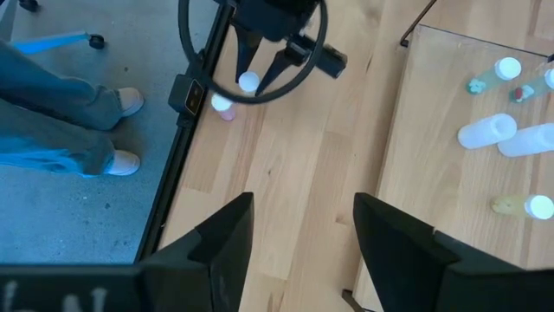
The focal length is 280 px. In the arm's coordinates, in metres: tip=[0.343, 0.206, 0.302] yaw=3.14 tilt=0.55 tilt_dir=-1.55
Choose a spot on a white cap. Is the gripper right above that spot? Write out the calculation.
White cap: pixel (508, 65)
Going straight down, the gripper lands at: (288, 207)
Offset right in the image: about 0.268 m
Offset up in the image: about 0.168 m
Image right, in the arm's axes = (cos(yaw), sin(yaw)) = (cos(3.14), sin(3.14)) = (-1.000, 0.002)
Image up, in the arm's axes = (-sin(yaw), cos(yaw)) = (-0.002, -1.000)
Move = offset right * image right + offset up * image up = 0.268 * (-1.000, 0.002) + 0.168 * (-0.002, -1.000) = (-0.268, -0.167) m
Target = tip + move = (0.343, 0.206) + (-0.268, -0.167) = (0.075, 0.039) m
Distance to move = sqrt((-0.268)^2 + (-0.167)^2) = 0.316 m
Lined up (within 0.02 m)? 0.316 >= 0.02, so no
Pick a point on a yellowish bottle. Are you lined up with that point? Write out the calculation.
Yellowish bottle: pixel (533, 206)
Going straight down, the gripper lands at: (288, 207)
Offset right in the image: about 0.274 m
Offset up in the image: about -0.001 m
Image right, in the arm's axes = (cos(yaw), sin(yaw)) = (cos(3.14), sin(3.14)) = (-1.000, 0.002)
Image up, in the arm's axes = (-sin(yaw), cos(yaw)) = (-0.002, -1.000)
Move = offset right * image right + offset up * image up = 0.274 * (-1.000, 0.002) + (-0.001) * (-0.002, -1.000) = (-0.274, 0.002) m
Target = tip + move = (0.343, 0.206) + (-0.274, 0.002) = (0.069, 0.208) m
Distance to move = sqrt((-0.274)^2 + 0.002^2) = 0.274 m
Lined up (within 0.02 m)? 0.274 >= 0.02, so no
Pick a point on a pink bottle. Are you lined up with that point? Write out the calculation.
Pink bottle: pixel (222, 104)
Going straight down, the gripper lands at: (288, 207)
Offset right in the image: about -0.089 m
Offset up in the image: about 0.134 m
Image right, in the arm's axes = (cos(yaw), sin(yaw)) = (cos(3.14), sin(3.14)) = (-1.000, 0.002)
Image up, in the arm's axes = (-sin(yaw), cos(yaw)) = (-0.002, -1.000)
Move = offset right * image right + offset up * image up = -0.089 * (-1.000, 0.002) + 0.134 * (-0.002, -1.000) = (0.089, -0.134) m
Target = tip + move = (0.343, 0.206) + (0.089, -0.134) = (0.432, 0.072) m
Distance to move = sqrt(0.089^2 + (-0.134)^2) = 0.161 m
Lined up (within 0.02 m)? 0.161 >= 0.02, so no
